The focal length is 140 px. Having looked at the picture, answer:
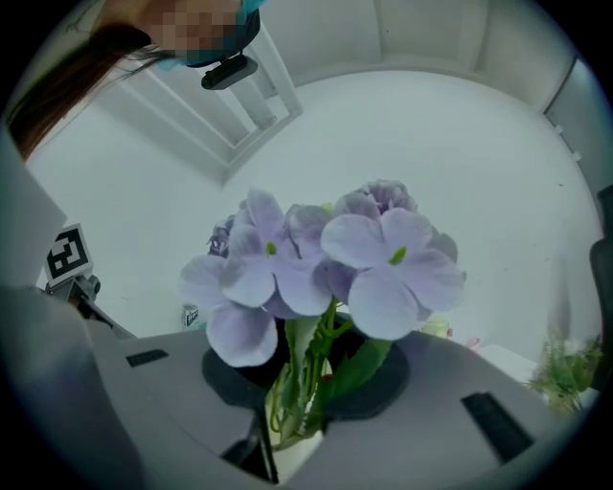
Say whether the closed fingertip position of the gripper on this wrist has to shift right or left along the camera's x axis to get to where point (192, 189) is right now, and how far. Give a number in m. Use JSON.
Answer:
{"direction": "left", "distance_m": 0.578}

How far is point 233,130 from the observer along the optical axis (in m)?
0.796

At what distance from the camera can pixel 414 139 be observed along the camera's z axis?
1.526 feet

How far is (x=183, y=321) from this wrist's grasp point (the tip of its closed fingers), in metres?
0.680

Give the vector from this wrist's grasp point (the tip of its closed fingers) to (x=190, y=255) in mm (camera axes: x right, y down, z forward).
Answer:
(-544, 7, 461)

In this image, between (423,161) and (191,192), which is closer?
(423,161)

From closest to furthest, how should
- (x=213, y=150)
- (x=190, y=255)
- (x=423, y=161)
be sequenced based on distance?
(x=423, y=161) → (x=190, y=255) → (x=213, y=150)

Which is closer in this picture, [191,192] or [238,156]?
[191,192]

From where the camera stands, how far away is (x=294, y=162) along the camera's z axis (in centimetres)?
63.0

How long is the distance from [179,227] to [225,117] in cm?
76.4

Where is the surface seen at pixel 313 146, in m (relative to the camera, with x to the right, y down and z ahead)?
(0.027, -0.454, 0.617)

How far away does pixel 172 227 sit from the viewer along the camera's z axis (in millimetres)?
498

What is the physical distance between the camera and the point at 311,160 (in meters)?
0.600

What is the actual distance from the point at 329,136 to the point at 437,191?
52.5cm

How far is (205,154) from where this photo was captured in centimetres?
66.3

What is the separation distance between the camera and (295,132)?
688 millimetres

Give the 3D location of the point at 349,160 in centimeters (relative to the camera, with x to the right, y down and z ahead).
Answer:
(16.9, -33.8, 54.0)

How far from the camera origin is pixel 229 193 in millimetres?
736

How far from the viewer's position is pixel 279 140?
713 mm

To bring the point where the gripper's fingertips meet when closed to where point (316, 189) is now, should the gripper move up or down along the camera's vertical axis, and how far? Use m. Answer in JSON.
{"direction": "up", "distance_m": 0.265}

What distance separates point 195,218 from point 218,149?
50.2 centimetres

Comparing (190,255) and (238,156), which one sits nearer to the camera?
(190,255)

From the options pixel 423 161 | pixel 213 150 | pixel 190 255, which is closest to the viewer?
pixel 423 161

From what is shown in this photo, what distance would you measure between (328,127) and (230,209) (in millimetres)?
658

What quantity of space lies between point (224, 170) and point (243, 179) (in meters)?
0.236

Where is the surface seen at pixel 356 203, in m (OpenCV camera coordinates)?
(0.027, -0.021, 0.075)

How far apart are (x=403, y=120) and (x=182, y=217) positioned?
3.776 feet
